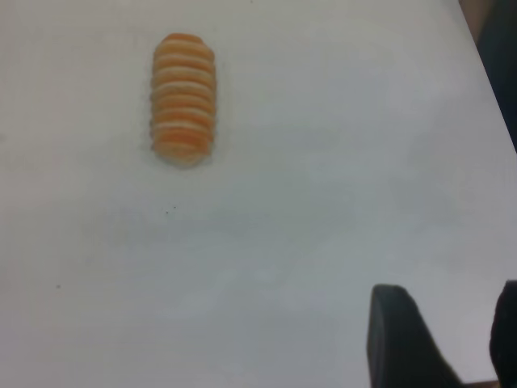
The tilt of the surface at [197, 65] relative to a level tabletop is 22 degrees.
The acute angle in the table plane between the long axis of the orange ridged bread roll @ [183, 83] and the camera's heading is 4 degrees.
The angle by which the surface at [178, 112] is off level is 1 degree.
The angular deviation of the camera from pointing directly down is 26 degrees.
